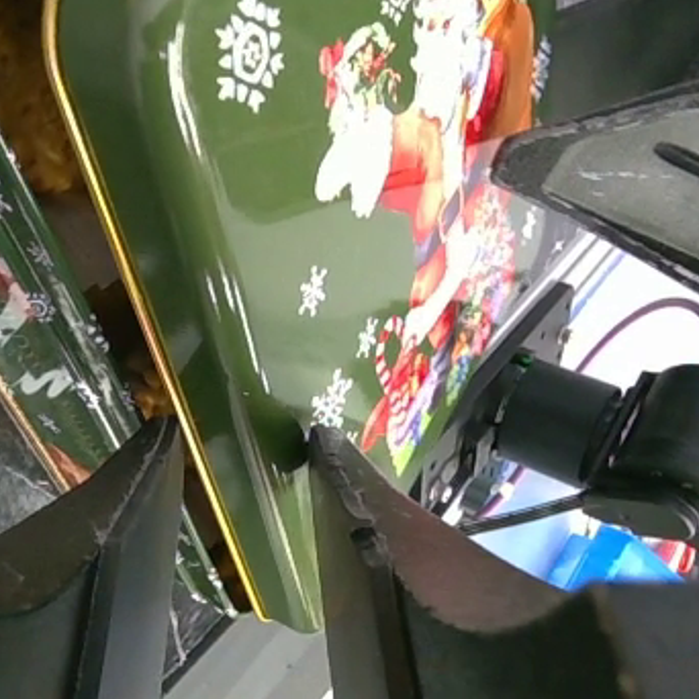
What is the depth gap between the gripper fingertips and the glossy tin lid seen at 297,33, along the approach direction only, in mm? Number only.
24
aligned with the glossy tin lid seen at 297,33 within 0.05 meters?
Nope
